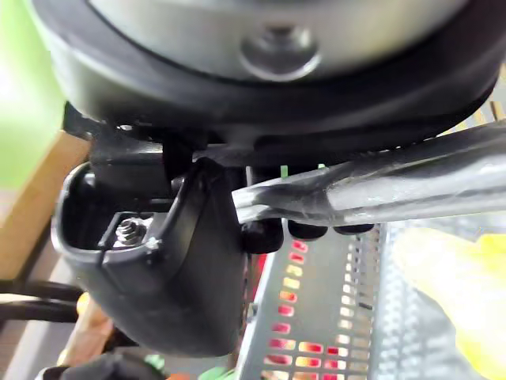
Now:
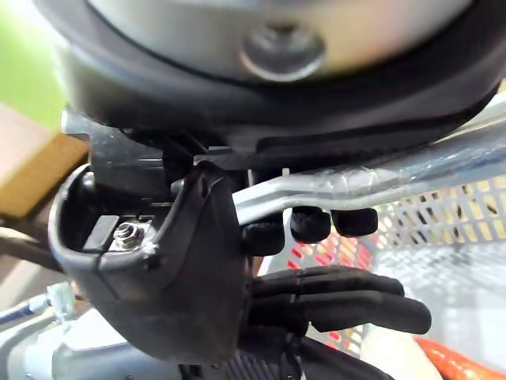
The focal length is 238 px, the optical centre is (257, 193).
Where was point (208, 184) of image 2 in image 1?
on the gripper
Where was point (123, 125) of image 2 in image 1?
on the gripper
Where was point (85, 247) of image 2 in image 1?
on the gripper
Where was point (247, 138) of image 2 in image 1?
on the gripper
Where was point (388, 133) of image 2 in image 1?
on the gripper
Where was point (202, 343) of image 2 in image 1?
on the gripper
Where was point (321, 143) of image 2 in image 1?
on the gripper
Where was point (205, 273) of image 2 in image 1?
on the gripper
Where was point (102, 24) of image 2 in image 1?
on the gripper
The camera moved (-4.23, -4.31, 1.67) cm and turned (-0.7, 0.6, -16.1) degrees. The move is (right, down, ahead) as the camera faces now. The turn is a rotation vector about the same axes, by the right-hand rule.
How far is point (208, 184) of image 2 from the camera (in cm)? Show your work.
Same point in image 1: it moves with the camera, so can't triangulate
Depth ≈ 7.0 cm
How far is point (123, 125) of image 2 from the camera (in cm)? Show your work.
Same point in image 1: it moves with the camera, so can't triangulate
Depth ≈ 6.0 cm
